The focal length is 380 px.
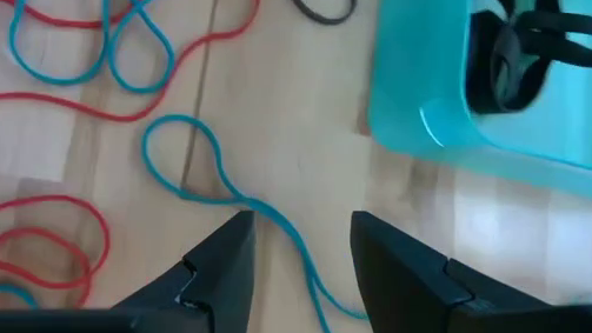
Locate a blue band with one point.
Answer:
(275, 215)

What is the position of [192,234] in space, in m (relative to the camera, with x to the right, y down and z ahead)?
(-0.043, 0.028, 0.155)

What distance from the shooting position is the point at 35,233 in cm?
13.3

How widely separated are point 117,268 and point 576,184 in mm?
251

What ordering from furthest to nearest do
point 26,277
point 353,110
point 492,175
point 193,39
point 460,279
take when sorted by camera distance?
point 492,175, point 353,110, point 193,39, point 26,277, point 460,279

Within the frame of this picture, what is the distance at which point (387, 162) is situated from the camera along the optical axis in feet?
0.65

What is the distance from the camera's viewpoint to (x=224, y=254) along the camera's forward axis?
0.08 meters

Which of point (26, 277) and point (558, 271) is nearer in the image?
point (26, 277)

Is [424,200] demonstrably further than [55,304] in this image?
Yes

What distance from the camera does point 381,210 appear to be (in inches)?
7.60

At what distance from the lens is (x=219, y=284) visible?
0.211ft

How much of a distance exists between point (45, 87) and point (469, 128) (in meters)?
0.15

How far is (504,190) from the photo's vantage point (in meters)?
0.23

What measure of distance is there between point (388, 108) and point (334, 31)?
0.05 meters

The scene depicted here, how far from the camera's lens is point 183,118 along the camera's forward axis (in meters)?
0.16

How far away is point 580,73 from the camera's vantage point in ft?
0.87

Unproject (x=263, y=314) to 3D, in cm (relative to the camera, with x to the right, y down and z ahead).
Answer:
(-1.4, 6.4, 16.4)

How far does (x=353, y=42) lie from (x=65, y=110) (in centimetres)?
13.5
